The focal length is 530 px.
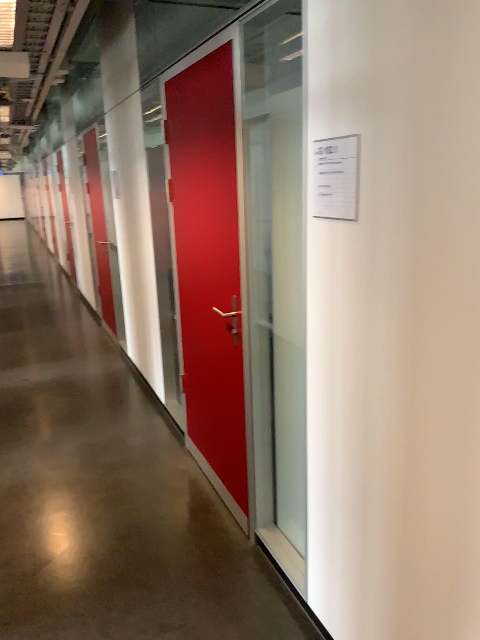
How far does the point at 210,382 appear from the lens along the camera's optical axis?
2.73 metres

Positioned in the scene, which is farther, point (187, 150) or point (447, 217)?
point (187, 150)

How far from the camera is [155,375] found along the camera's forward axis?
157 inches

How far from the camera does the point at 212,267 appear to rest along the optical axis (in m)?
2.49

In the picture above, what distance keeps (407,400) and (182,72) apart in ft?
6.42

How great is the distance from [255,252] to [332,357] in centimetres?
62

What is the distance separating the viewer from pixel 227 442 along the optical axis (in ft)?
8.61

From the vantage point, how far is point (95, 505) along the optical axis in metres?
2.73

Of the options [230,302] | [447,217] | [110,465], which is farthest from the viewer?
[110,465]

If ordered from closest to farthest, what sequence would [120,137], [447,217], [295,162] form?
[447,217], [295,162], [120,137]

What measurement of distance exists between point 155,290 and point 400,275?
268 centimetres

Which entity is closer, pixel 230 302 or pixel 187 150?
pixel 230 302

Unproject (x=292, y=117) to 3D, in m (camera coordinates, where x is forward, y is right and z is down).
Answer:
(1.88, 0.19, -0.69)

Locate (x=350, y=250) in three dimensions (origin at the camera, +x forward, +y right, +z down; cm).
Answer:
(144, 30, -17)

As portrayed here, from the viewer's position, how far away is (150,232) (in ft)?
12.2

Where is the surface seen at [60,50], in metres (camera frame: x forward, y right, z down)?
(2.94, -0.98, -1.45)

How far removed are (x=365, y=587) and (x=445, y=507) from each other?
52cm

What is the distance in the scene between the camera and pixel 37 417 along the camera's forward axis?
378cm

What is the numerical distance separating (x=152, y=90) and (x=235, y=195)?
1.69 m

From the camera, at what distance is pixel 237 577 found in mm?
2211

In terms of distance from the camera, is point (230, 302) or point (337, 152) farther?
point (230, 302)

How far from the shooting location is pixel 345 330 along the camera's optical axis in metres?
1.52

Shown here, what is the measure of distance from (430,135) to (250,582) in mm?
1855
